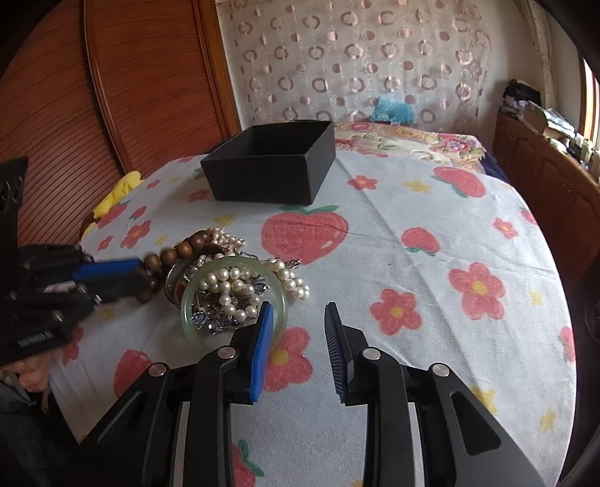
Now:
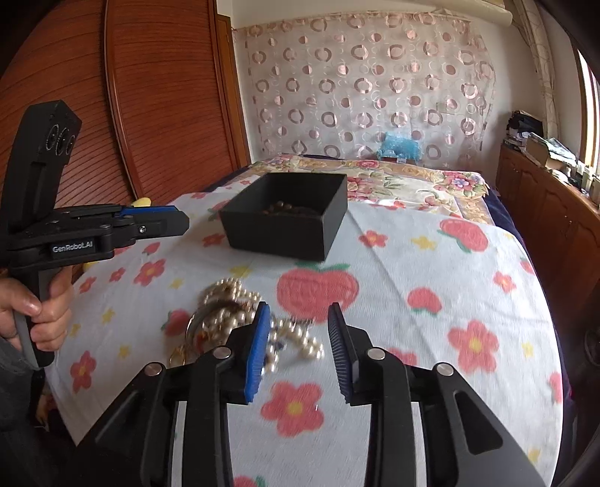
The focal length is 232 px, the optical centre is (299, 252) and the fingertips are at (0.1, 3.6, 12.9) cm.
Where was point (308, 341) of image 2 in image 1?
[293, 283]
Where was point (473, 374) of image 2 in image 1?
[479, 319]
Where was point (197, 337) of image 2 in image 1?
[178, 287]
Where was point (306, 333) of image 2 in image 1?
[291, 274]
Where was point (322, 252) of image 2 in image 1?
[308, 192]
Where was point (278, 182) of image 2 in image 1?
[262, 134]
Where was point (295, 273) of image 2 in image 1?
[281, 217]
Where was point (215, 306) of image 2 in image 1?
[195, 255]
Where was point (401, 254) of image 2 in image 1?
[393, 196]
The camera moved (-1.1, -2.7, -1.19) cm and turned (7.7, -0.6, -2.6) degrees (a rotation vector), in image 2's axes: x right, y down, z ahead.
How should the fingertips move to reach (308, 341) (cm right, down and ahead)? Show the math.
In image 1: (293, 283)
Lens distortion: too large to triangulate
Depth ≈ 17.4 cm
Right of the camera ≈ 0.8 cm
Down from the camera ≈ 7.1 cm
From the fingertips = (right, down, depth) - fingertips = (0.8, 7.1, 17.4) - (0.1, 3.6, 12.9) = (0.7, 3.5, 4.5) cm
Between the fingers? no
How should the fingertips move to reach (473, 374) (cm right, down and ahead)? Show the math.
In image 1: (479, 319)
Lens distortion: too large to triangulate
Depth ≈ 12.3 cm
Right of the camera ≈ 13.6 cm
Down from the camera ≈ 9.5 cm
From the fingertips = (right, down, depth) - fingertips = (13.6, 9.5, 12.3) - (0.1, 3.6, 12.9) = (13.5, 5.9, -0.6) cm
Between the fingers? no
